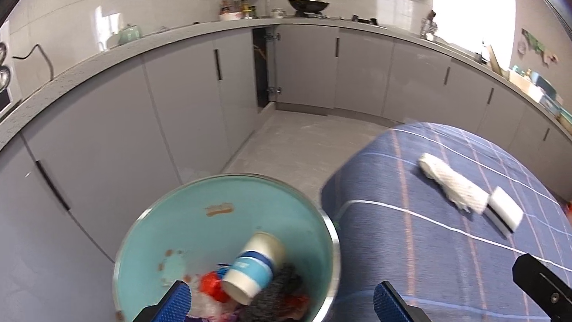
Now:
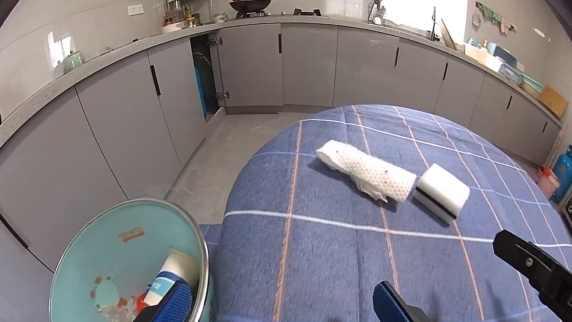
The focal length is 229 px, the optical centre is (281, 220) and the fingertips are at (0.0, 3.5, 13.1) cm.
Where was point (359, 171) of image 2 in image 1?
[451, 184]
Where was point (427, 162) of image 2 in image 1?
[489, 184]
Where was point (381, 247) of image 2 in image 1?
[467, 247]
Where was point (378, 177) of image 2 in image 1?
[465, 191]
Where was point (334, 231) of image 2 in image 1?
[437, 229]
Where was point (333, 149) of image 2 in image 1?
[432, 161]
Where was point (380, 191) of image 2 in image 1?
[465, 203]
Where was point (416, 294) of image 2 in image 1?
[490, 287]
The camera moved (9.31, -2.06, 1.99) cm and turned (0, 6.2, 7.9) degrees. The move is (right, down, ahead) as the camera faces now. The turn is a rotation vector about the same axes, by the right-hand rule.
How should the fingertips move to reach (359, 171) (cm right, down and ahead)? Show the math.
Same point in image 1: (451, 184)
Lens distortion: too large to triangulate
Depth: about 21.5 cm
Right of the camera: about 7.8 cm
Down from the camera: about -4.8 cm
From the fingertips = (right, down, depth) - fingertips = (7.8, -4.8, 21.5) - (0.0, 3.5, 13.1) = (7.8, -8.3, 8.4) cm
Between the fingers? no
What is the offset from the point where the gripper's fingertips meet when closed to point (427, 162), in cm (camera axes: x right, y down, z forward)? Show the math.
Same point in image 1: (489, 184)
Lens distortion: too large to triangulate
Depth: about 26.4 cm
Right of the camera: about 20.4 cm
Down from the camera: about -8.0 cm
From the fingertips = (right, down, depth) - fingertips = (20.4, -8.0, 26.4) - (0.0, 3.5, 13.1) = (20.4, -11.5, 13.3) cm
Between the fingers? no
